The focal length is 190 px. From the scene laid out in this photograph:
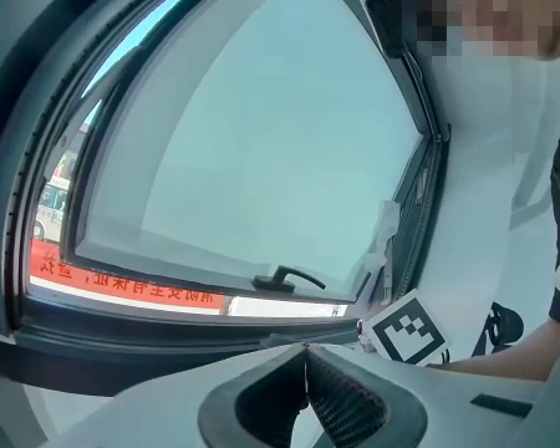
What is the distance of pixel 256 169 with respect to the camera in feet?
1.22

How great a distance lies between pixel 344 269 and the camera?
612 millimetres

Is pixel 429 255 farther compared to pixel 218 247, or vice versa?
pixel 429 255

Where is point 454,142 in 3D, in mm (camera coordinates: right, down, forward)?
(712, -375, 579)

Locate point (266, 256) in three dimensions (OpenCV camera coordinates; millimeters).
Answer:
(-31, 76, 433)

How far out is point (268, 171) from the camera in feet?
1.26

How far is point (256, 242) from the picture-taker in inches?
16.11

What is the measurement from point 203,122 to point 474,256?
80.0 centimetres

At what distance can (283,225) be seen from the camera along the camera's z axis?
0.44 m

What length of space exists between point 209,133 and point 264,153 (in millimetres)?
109

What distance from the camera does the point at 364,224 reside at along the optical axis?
603mm

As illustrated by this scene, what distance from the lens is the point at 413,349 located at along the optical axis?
0.12 metres

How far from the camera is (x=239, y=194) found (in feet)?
1.20

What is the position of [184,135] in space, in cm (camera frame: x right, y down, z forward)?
(-15.5, -14.6, 28.7)

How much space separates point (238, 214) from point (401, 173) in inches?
25.45

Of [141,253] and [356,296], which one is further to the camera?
[356,296]

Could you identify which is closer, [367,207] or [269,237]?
[269,237]

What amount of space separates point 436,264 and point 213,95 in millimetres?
769

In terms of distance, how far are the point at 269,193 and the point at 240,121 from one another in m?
0.15

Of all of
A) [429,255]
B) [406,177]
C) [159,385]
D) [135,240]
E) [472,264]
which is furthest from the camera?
[406,177]

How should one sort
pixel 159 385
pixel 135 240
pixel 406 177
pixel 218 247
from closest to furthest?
1. pixel 159 385
2. pixel 135 240
3. pixel 218 247
4. pixel 406 177

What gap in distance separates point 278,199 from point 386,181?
0.44 m

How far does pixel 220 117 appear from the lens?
0.31 meters
